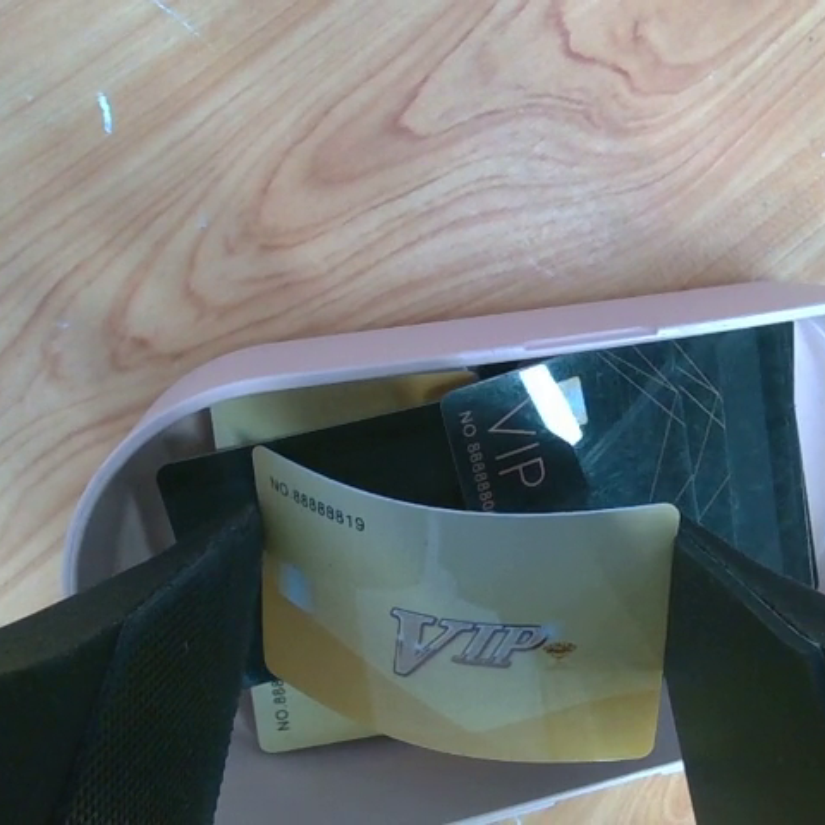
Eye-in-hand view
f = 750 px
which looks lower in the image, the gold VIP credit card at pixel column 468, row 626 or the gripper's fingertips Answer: the gold VIP credit card at pixel column 468, row 626
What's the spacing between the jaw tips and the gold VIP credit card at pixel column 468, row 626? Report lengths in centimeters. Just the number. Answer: 2.7
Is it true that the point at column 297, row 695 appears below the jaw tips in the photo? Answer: yes
